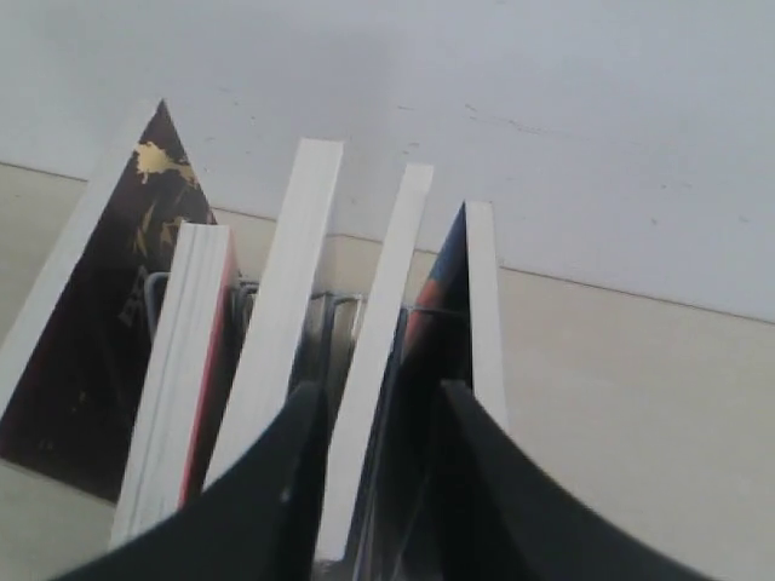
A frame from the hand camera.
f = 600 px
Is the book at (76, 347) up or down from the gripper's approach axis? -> In gripper coordinates, pointing straight at the book at (76, 347) requires the gripper to move down.
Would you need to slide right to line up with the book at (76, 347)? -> No
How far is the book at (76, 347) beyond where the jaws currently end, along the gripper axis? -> The approach-axis offset between the TCP and the book at (76, 347) is 9.3 cm.
